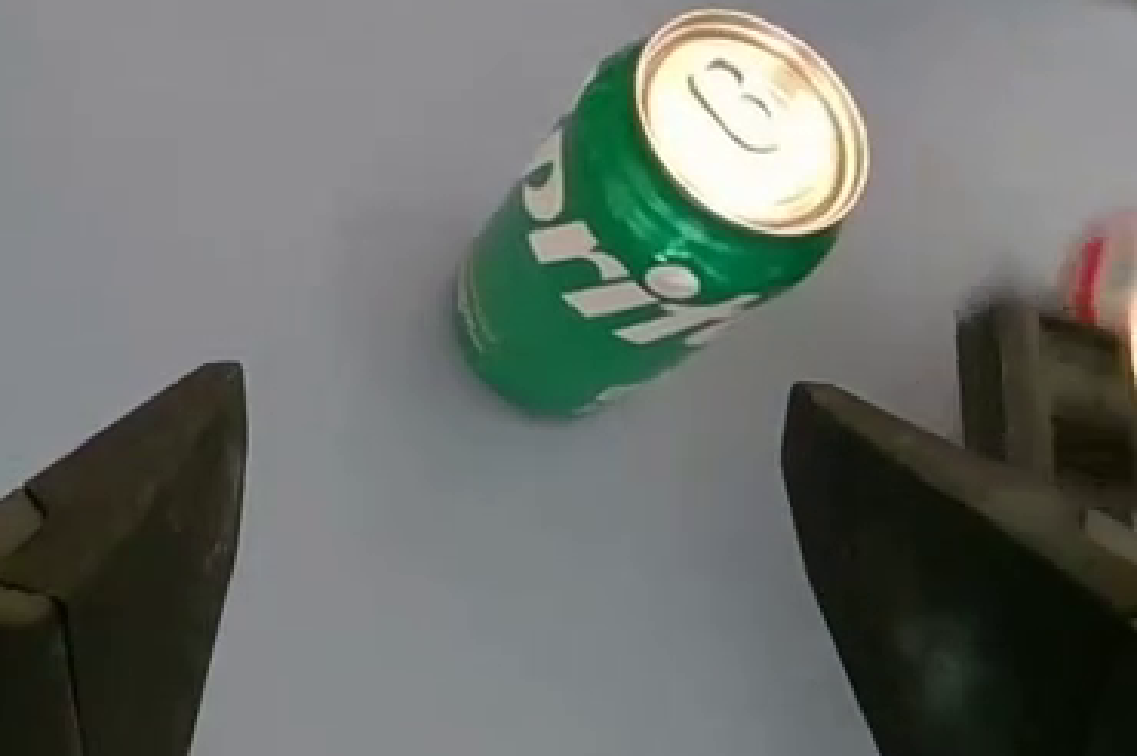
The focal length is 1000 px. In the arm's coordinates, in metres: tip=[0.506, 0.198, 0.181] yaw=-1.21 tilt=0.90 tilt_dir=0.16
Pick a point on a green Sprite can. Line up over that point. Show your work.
Green Sprite can: at (674, 213)
Where the gripper would land: (307, 640)
Gap right in the image ~ 0.055 m
Gap up in the image ~ 0.068 m
Image right, in the arm's axes = (cos(yaw), sin(yaw)) = (cos(-1.21), sin(-1.21)) = (0.353, -0.936)
Image up, in the arm's axes = (-sin(yaw), cos(yaw)) = (0.936, 0.353)
Move = gap right * image right + gap up * image up = 0.055 * (0.353, -0.936) + 0.068 * (0.936, 0.353) = (0.083, -0.027) m
New position = tip + move = (0.506, 0.198) + (0.083, -0.027) = (0.589, 0.171) m
Distance to move = sqrt(0.083**2 + (-0.027)**2) = 0.087 m
Lined up before moving (within 0.02 m)? 0.087 >= 0.02, so no
